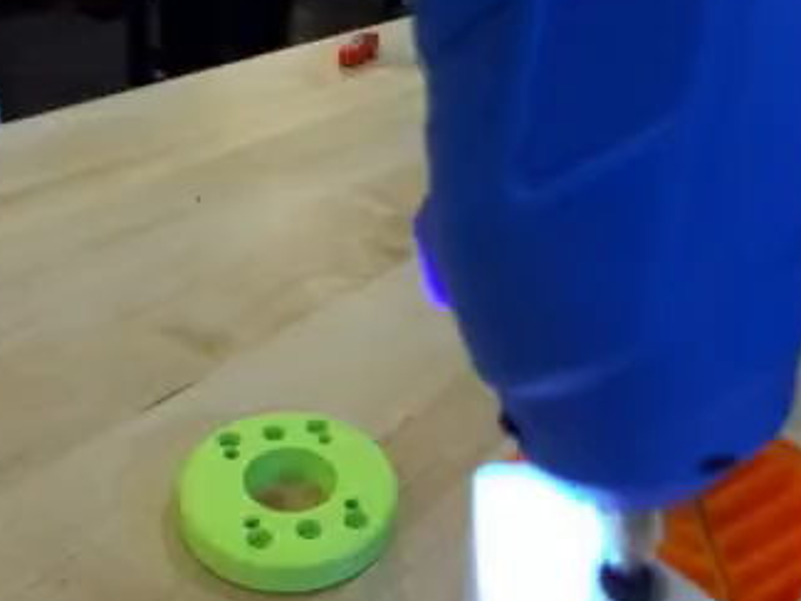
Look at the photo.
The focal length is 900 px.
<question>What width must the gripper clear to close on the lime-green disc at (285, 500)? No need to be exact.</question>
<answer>Approximately 0.09 meters.</answer>
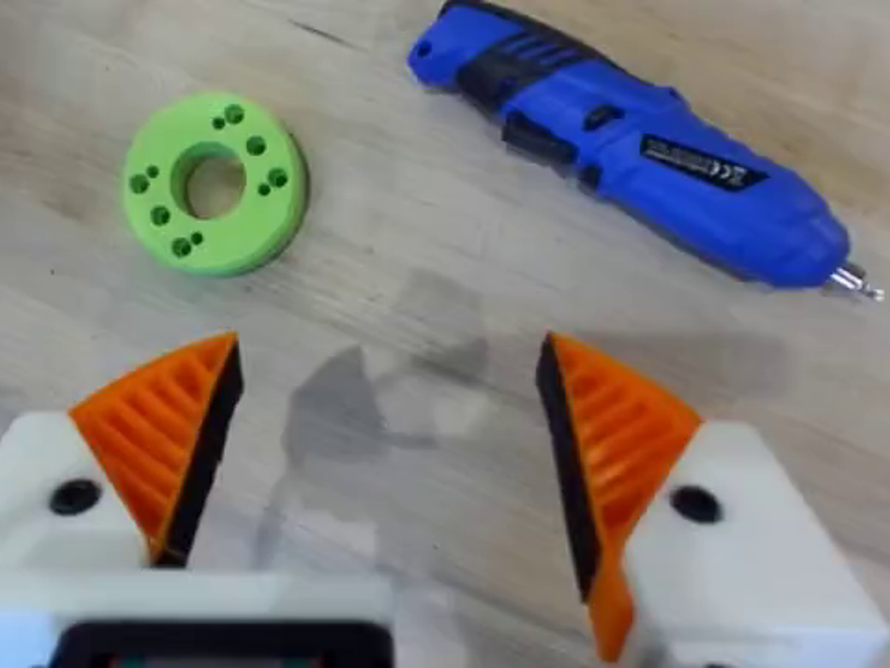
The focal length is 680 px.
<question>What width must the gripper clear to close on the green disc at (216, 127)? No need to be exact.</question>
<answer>Approximately 0.09 meters.</answer>
